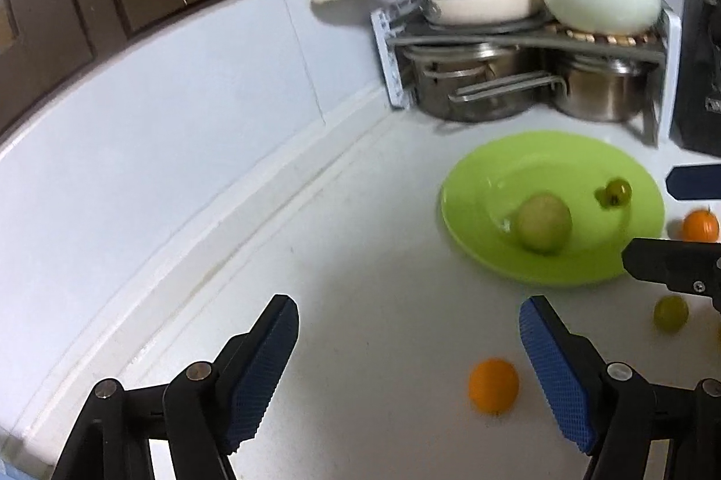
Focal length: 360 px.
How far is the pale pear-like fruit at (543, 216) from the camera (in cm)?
29.7
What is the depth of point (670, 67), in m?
0.295
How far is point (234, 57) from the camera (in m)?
0.334
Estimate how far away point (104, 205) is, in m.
0.245
